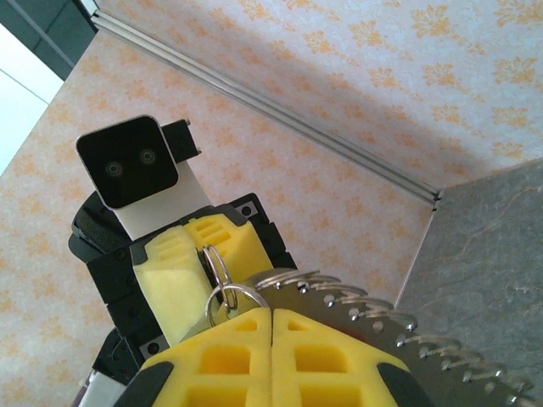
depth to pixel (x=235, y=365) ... 2.8 in
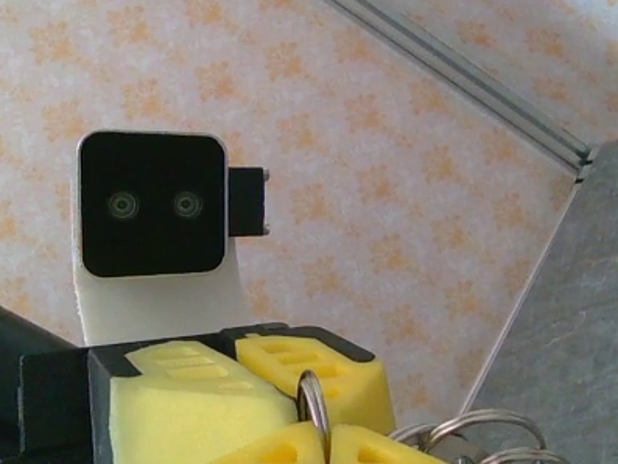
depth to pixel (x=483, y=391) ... 28.0 in
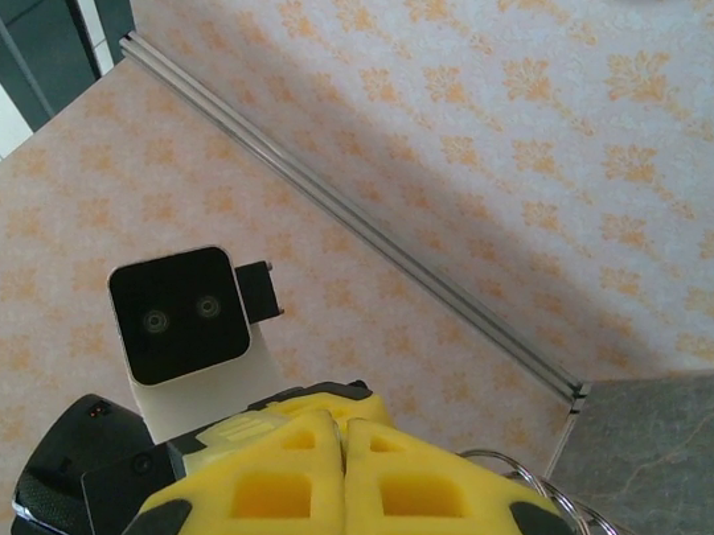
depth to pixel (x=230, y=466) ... 2.9 in
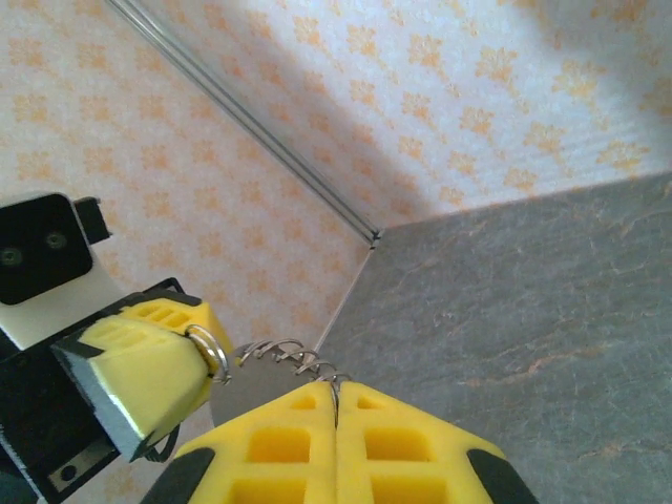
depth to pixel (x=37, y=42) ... 26.7 in
